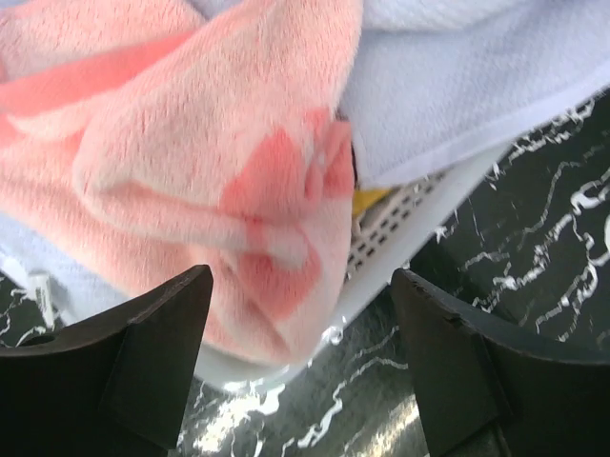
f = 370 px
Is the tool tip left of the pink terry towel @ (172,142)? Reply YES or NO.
NO
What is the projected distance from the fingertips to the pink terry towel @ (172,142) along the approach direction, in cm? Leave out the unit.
3.9
